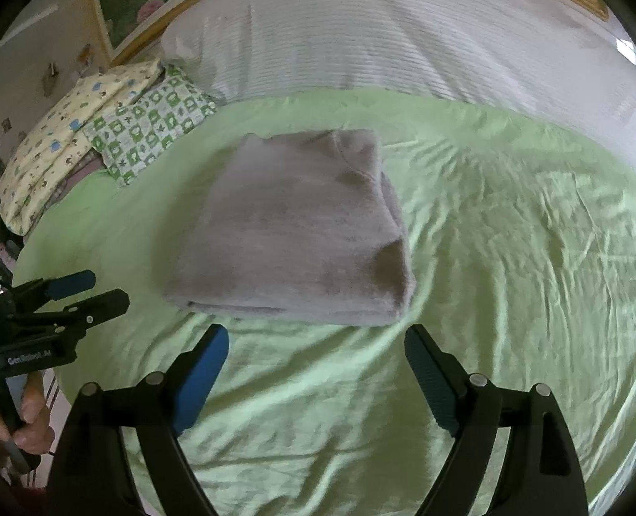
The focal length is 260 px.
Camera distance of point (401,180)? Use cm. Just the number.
33.5

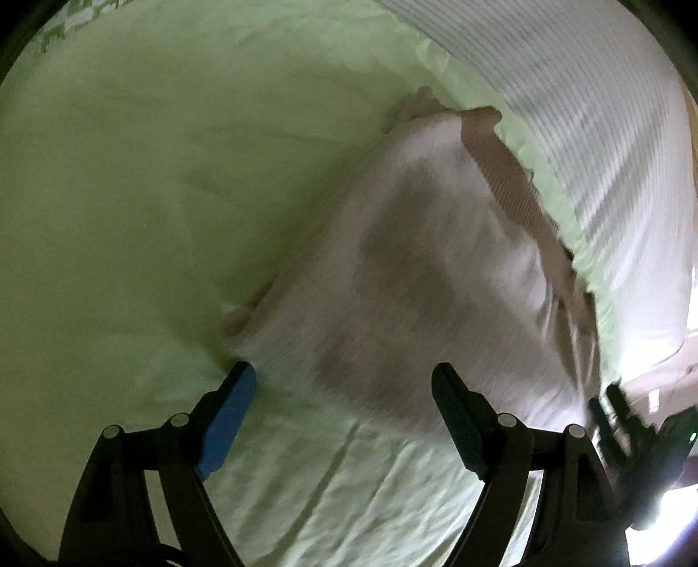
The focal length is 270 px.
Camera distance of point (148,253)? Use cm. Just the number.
10.8

